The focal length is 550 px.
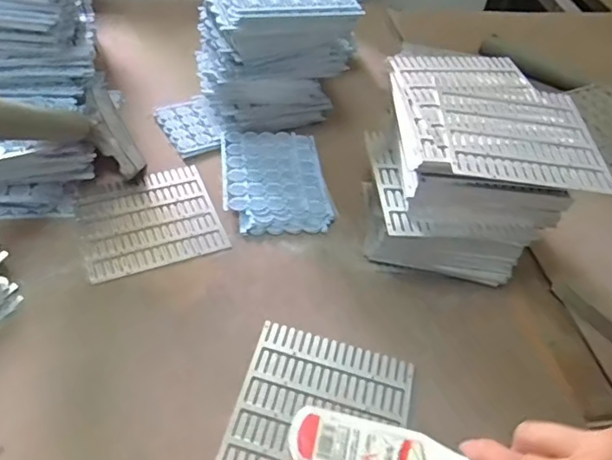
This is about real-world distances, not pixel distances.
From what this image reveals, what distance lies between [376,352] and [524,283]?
15.1 centimetres

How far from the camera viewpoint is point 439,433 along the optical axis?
1.221 feet

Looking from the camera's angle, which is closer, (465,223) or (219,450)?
(219,450)

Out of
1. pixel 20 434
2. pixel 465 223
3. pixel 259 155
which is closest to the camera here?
pixel 20 434

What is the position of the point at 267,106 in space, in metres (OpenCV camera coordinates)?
(-0.038, -0.122, 0.533)

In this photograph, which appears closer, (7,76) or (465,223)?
(465,223)

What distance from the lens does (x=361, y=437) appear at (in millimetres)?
333

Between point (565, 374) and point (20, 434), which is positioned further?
point (565, 374)

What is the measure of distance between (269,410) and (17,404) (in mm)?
158

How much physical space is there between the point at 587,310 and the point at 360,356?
191 mm

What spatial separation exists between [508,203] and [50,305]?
0.331 metres

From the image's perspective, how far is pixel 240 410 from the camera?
1.188 ft

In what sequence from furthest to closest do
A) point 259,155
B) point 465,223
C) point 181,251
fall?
point 259,155 → point 181,251 → point 465,223

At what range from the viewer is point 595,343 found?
1.405ft

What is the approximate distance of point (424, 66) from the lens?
1.436 feet

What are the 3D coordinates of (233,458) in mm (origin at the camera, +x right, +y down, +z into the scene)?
(-44, 138, 342)

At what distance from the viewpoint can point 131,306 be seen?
15.78 inches

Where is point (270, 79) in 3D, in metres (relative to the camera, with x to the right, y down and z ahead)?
(-0.033, -0.141, 0.508)

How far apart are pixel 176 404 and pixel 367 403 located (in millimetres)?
125

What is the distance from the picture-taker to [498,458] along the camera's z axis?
32.2cm

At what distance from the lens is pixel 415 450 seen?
1.084 feet

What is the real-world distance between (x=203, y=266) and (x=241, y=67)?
175mm

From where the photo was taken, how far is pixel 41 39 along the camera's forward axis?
0.465 meters
